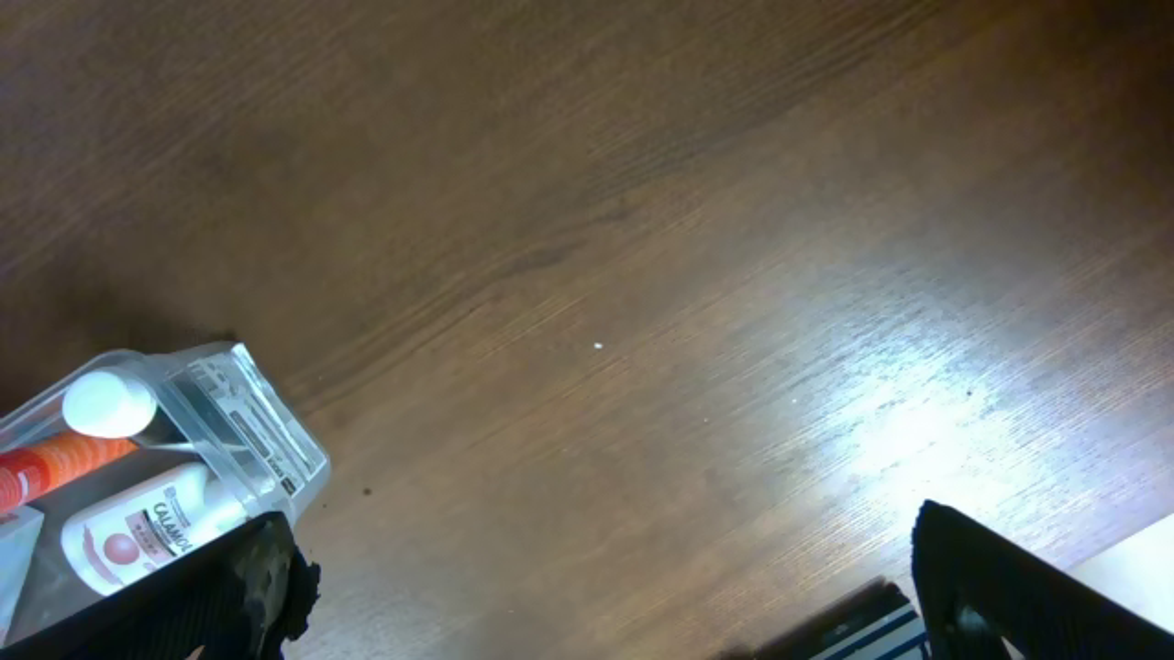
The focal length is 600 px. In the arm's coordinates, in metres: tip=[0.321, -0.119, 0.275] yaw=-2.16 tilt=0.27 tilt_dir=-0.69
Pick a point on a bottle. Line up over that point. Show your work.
Bottle: pixel (43, 466)
Where the gripper would land: (571, 311)
Error right in the picture: about -0.271 m
Error up in the picture: about -0.071 m
Picture right, in the arm's axes = (cos(yaw), sin(yaw)) = (cos(-2.16), sin(-2.16)) = (-0.556, -0.831)
Picture up, in the arm's axes = (-sin(yaw), cos(yaw)) = (0.831, -0.556)
Move = error right * picture right + error up * picture up = -0.271 * (-0.556, -0.831) + (-0.071) * (0.831, -0.556) = (0.092, 0.265) m
Goal = tip + move = (0.321, -0.119) + (0.092, 0.265) = (0.413, 0.146) m
Distance to move = sqrt(0.092^2 + 0.265^2) = 0.281 m
Already lined up (within 0.02 m)? 0.281 >= 0.02, so no
